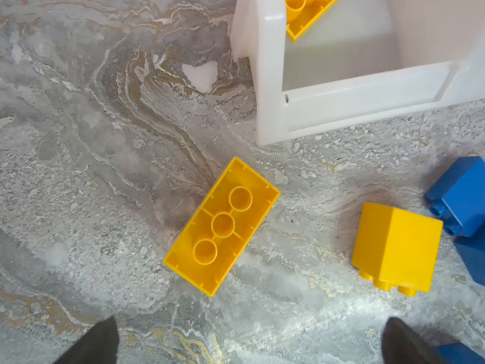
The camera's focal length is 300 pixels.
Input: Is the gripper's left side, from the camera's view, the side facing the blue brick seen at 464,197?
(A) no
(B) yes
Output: A
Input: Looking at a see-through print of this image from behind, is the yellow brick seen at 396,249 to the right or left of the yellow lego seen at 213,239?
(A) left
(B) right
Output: A
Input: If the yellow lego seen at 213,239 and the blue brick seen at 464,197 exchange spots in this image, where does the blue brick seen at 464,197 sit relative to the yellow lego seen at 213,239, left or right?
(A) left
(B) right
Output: A
